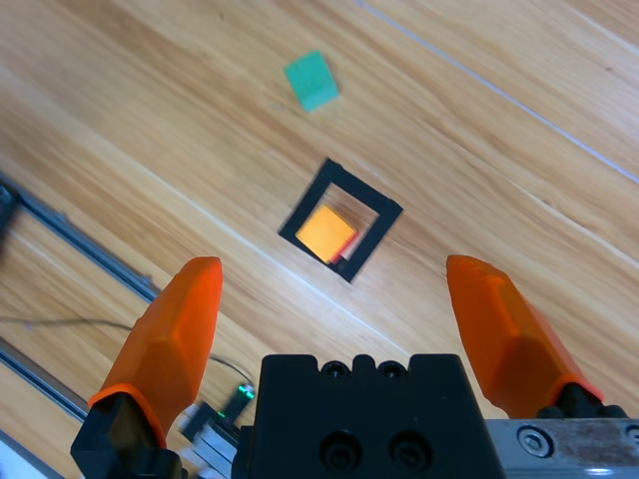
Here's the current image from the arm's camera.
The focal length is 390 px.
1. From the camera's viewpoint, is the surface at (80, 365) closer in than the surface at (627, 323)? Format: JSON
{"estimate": false}
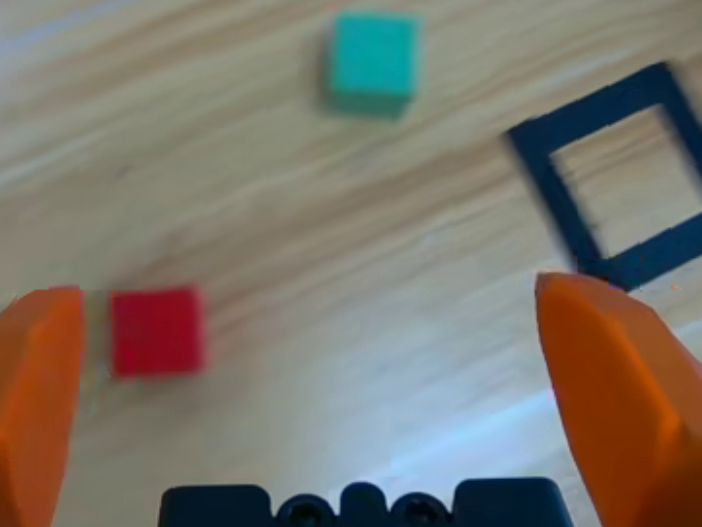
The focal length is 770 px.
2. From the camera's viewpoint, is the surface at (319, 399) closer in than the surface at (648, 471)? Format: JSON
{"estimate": false}
